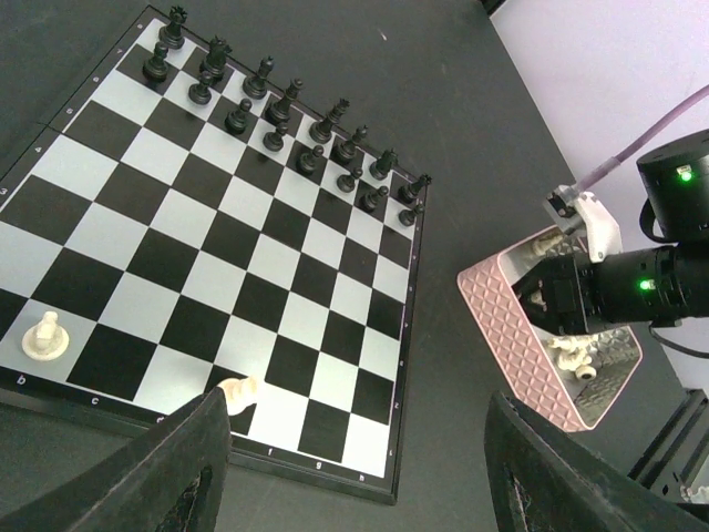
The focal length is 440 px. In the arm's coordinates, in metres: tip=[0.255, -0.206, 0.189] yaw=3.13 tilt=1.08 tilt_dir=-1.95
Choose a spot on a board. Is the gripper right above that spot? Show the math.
Board: at (195, 265)
Spot straight below the gripper: (176, 468)
Gap right in the picture: about -0.012 m (measured parallel to the ground, though from here the point appears right of the landing spot)
Gap up in the picture: about 0.112 m
Picture right, in the arm's axes = (cos(yaw), sin(yaw)) = (cos(3.13), sin(3.13)) = (-1.000, 0.012)
Picture up, in the arm's axes = (-sin(yaw), cos(yaw)) = (-0.012, -1.000)
Move = gap right * picture right + gap up * picture up = -0.012 * (-1.000, 0.012) + 0.112 * (-0.012, -1.000) = (0.011, -0.112) m
New position = tip + move = (0.255, -0.206) + (0.011, -0.112) = (0.266, -0.318) m
Distance to move = sqrt(0.011^2 + (-0.112)^2) = 0.113 m
Lined up (within 0.02 m)? 0.113 >= 0.02, so no
